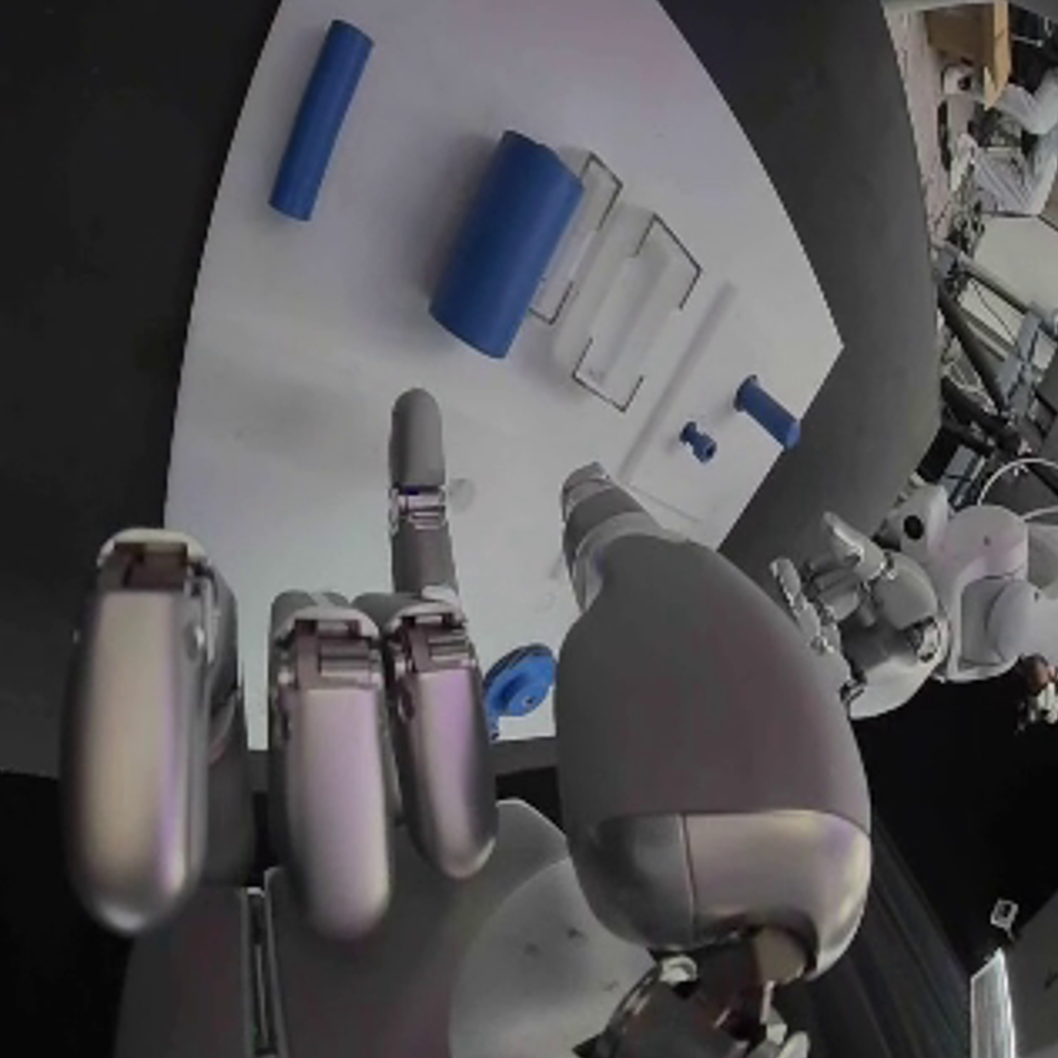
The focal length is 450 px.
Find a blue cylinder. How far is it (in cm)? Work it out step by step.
Location: (523, 205)
Opposite edges: (461, 335), (549, 150)
Span in pixels = √((549 - 461)² + (335 - 150)²) = 205 px
Actual span ≈ 5.7 cm
Distance from the camera = focal length × actual span / span in pixels = 450 × 5.7 / 205 = 12.5 cm
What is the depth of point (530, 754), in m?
0.424
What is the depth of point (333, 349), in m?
0.158
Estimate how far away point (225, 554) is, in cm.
18.1
